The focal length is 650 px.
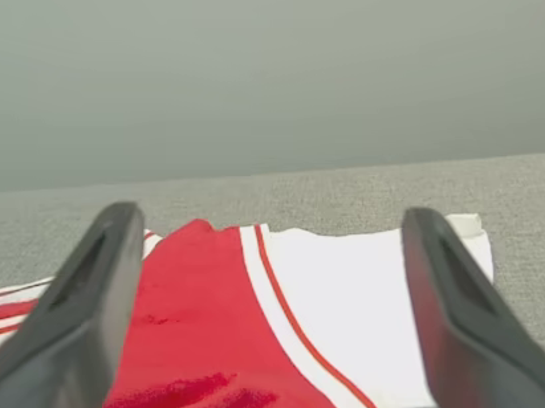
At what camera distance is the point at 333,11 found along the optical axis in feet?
1.933

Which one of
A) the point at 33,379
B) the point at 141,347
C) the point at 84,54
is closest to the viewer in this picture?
the point at 33,379

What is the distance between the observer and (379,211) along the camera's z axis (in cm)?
39.9

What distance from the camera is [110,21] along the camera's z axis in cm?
63.0

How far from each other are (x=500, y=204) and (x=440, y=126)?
0.864 ft

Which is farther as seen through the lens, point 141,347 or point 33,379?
point 141,347

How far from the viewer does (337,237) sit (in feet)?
1.203

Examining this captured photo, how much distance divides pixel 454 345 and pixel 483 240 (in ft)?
0.908

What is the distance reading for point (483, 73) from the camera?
601 mm

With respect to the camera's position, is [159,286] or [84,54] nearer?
[159,286]

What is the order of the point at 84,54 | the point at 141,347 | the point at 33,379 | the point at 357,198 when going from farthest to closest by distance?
1. the point at 84,54
2. the point at 357,198
3. the point at 141,347
4. the point at 33,379

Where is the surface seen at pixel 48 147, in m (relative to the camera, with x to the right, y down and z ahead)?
(-0.257, -0.065, 0.736)

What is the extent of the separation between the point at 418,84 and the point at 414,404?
410 millimetres

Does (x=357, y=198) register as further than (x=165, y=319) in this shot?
Yes

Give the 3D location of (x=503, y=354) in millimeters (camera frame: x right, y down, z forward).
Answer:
(28, 18, 81)

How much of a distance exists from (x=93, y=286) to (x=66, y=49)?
62.1cm

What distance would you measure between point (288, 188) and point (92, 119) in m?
0.345

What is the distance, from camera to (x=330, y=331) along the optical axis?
303mm

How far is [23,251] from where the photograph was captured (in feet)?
1.331

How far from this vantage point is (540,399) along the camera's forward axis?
0.076m

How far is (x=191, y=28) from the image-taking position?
621 millimetres

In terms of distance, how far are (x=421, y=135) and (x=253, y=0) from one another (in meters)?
0.212

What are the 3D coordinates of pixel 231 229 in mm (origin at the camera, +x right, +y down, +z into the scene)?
(-23, 15, 375)
